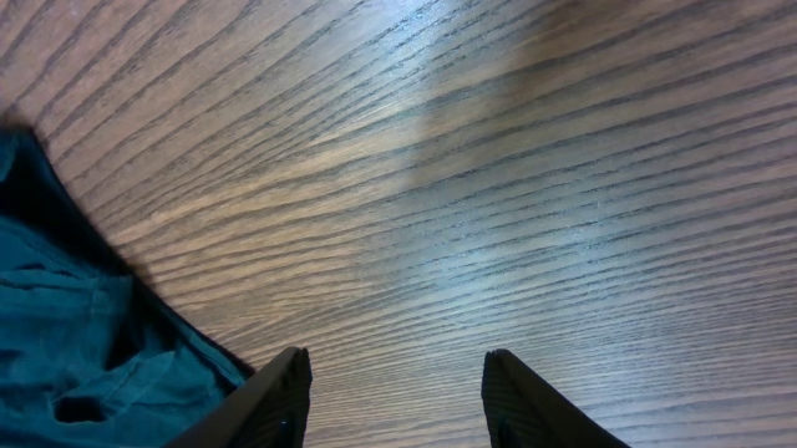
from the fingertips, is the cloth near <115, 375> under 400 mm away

yes

